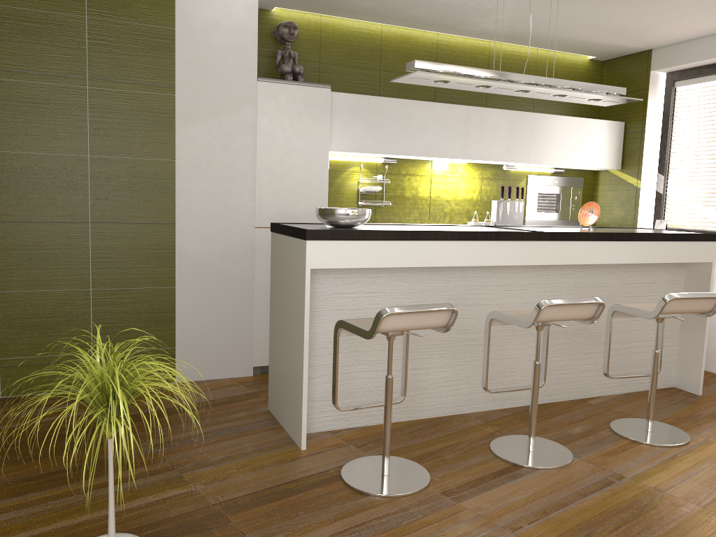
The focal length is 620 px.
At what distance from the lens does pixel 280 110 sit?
429 cm

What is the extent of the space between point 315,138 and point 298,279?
1571 mm

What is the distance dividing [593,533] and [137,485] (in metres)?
1.94

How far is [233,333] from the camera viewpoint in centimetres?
435

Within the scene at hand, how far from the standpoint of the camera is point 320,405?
3.42 meters

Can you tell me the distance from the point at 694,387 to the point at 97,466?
12.7 feet

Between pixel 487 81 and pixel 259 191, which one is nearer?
pixel 487 81

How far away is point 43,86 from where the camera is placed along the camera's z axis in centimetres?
370

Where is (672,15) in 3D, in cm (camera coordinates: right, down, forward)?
(225, -181, 443)

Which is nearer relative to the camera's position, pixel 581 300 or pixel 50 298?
pixel 581 300

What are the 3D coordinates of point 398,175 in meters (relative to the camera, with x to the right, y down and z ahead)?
(0.34, -0.78, 5.23)

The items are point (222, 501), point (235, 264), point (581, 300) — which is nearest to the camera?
point (222, 501)

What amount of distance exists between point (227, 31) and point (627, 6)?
2740 millimetres

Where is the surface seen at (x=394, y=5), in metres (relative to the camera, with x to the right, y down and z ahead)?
(0.26, -1.88, 4.42)

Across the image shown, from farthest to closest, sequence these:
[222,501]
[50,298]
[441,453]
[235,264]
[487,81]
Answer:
[235,264] > [50,298] > [487,81] > [441,453] > [222,501]

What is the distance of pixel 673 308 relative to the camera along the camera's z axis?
10.8 feet

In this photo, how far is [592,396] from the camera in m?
4.22

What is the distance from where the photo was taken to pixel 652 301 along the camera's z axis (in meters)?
4.33

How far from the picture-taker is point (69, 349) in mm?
3936

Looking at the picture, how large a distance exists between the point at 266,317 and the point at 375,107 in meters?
1.78

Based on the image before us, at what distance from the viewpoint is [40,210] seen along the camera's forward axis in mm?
3776

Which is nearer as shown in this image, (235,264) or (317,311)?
(317,311)

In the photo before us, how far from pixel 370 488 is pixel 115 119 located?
271cm
